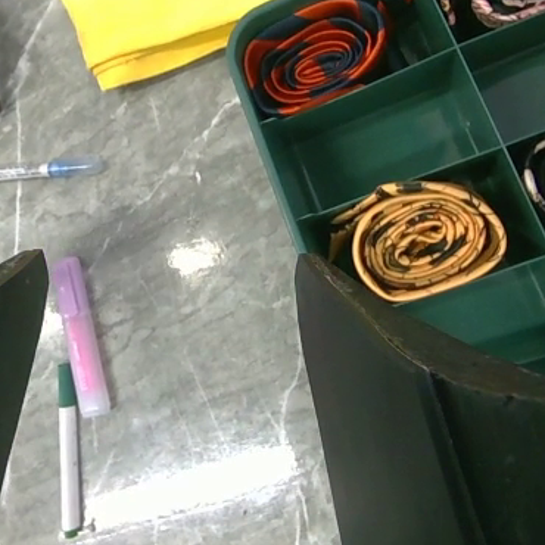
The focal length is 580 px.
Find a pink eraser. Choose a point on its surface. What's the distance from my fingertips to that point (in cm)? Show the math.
Where the fingertips would meet: at (167, 265), depth ≈ 14.9 cm
Pink eraser: at (67, 276), depth ≈ 44.9 cm
Forward = object depth − fingertip depth = 44.9 − 14.9 = 30.0 cm
Right of the fingertips ≈ -8.8 cm
Down from the fingertips ≈ 4.6 cm
Straight-line distance = √(forward² + right² + down²) = √(30.0² + (-8.8)² + 4.6²) = 31.6 cm
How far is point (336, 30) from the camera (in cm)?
35.6
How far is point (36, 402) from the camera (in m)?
0.45
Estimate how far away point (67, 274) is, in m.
0.45
